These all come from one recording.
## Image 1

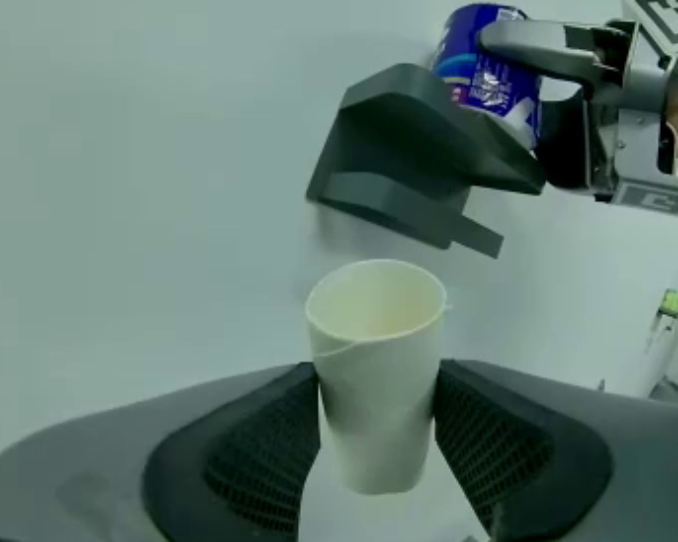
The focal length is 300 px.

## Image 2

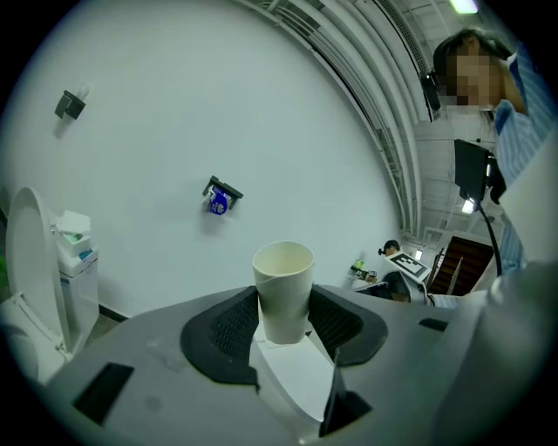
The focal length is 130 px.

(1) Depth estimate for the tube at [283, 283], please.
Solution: Approx. 7.5 cm
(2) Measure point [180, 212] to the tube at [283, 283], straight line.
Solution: Approx. 69.5 cm
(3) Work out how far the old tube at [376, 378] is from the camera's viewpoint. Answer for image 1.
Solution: Approx. 8.1 cm
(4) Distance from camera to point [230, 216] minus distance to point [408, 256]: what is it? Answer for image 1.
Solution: Approx. -7.2 cm
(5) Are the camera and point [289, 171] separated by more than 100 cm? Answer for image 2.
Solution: No
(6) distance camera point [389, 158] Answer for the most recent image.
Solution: Approx. 150.6 cm
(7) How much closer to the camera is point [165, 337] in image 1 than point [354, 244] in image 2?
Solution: 123.3 cm
